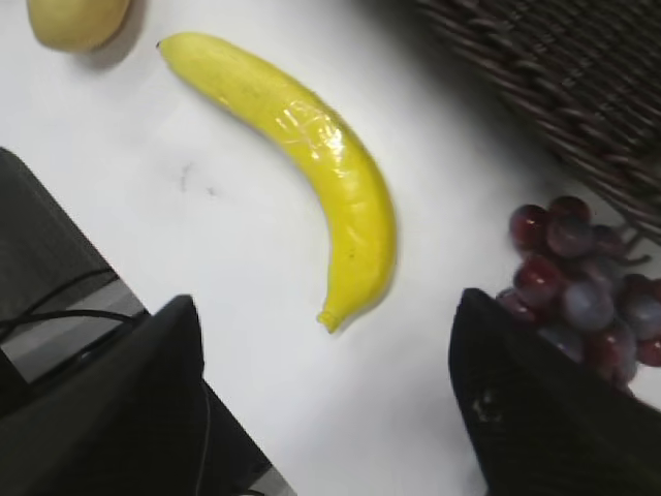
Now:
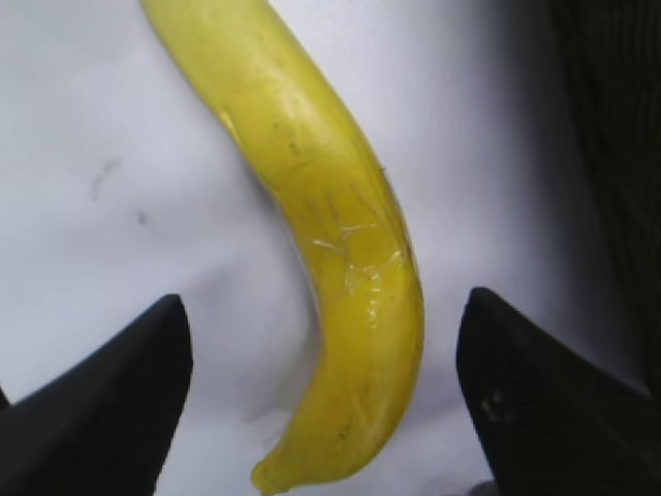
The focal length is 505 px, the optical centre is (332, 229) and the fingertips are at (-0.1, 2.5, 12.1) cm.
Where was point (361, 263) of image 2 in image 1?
[318, 141]
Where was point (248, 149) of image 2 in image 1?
[237, 108]
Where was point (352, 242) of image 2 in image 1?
[308, 132]
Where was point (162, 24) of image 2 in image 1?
[181, 68]
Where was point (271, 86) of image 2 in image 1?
[235, 71]
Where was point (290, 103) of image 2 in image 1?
[246, 74]
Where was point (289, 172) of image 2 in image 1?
[259, 110]
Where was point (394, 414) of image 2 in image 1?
[383, 232]
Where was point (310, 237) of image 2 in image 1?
[284, 140]
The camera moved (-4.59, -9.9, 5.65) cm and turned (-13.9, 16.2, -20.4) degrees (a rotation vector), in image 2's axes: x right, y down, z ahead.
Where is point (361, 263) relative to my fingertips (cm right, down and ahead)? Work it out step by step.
Match in image 1: (318, 141)
Lens distortion: small
Without the rotation = (318, 141) rotated by (13.9, -16.2, 20.4) degrees = (226, -25)
Shift in y = -25 - 263 = -288 px
Pixels from centre = -25 - 229 = -254 px
Depth = (focal length * move down - pixels from centre * move ahead) / shift = (505 * (-9.9) - (-254) * 5.65) / (-288) = (-4999.5 - (-1435.1)) / (-288) = -3564.4 / (-288) = 12.4 cm
Right of the camera = (x - centre x) * depth / focal length = (361 - 332) * 12.4 / 505 = 0.7 cm
Down from the camera = (y - centre y) * depth / focal length = (263 - 229) * 12.4 / 505 = 0.8 cm
Offset = (right, down, depth) - fingertips = (0.7, 0.8, 12.4) - (-0.1, 2.5, 12.1) = (0.8, -1.7, 0.3) cm
Would closing now pinch that exact spot? maybe
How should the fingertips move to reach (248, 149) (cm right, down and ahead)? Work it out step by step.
Match in image 1: (237, 108)
Lens distortion: small
Without the rotation = (237, 108) rotated by (13.9, -16.2, 20.4) degrees = (145, -110)
Shift in y = -110 - 149 = -259 px
Pixels from centre = -110 - 229 = -339 px
Depth = (focal length * move down - pixels from centre * move ahead) / shift = (505 * (-9.9) - (-339) * 5.65) / (-259) = (-4999.5 - (-1915.35)) / (-259) = -3084.15 / (-259) = 11.9 cm
Right of the camera = (x - centre x) * depth / focal length = (248 - 332) * 11.9 / 505 = -2.0 cm
Down from the camera = (y - centre y) * depth / focal length = (149 - 229) * 11.9 / 505 = -1.9 cm
Offset = (right, down, depth) - fingertips = (-2.0, -1.9, 11.9) - (-0.1, 2.5, 12.1) = (-1.9, -4.4, -0.2) cm
Would closing now pinch that exact spot? no
